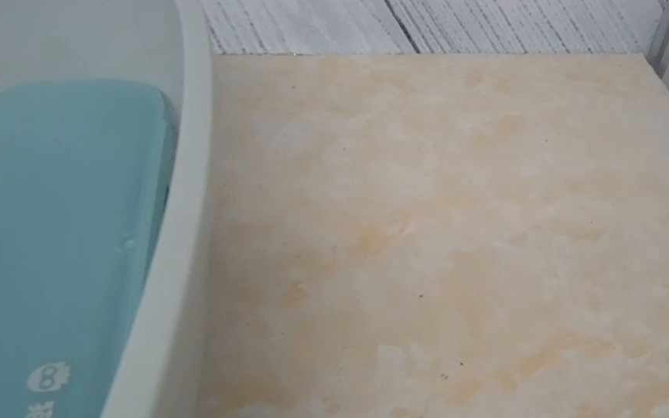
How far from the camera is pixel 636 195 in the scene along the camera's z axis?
10.77 inches

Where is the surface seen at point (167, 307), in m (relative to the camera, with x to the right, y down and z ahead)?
(-0.035, 0.021, 0.119)

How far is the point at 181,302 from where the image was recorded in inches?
4.74

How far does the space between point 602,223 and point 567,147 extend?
64mm

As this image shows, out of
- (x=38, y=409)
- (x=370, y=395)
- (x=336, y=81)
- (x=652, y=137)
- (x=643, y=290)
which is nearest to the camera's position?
(x=38, y=409)

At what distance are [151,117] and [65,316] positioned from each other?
0.325ft

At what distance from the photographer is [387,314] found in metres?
0.225

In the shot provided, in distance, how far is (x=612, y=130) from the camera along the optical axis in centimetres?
31.9

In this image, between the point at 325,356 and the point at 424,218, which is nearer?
the point at 325,356

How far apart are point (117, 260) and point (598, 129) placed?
0.282 m

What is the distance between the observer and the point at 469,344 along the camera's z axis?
211 millimetres

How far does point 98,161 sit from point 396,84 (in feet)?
0.660

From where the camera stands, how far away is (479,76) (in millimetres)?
370

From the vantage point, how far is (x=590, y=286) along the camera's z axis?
0.229 m

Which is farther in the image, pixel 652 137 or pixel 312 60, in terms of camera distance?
pixel 312 60

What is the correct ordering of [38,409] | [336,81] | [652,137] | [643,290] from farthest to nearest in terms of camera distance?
[336,81], [652,137], [643,290], [38,409]

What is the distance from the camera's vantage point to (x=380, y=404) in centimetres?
19.5

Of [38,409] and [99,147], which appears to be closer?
[38,409]

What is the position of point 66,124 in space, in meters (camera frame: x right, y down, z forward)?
(-0.106, -0.029, 0.243)

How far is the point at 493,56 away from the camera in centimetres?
39.3

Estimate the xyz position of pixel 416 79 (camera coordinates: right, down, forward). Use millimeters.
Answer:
(59, -80, 366)

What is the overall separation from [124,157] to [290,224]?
0.077 meters

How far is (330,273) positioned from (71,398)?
4.66 inches
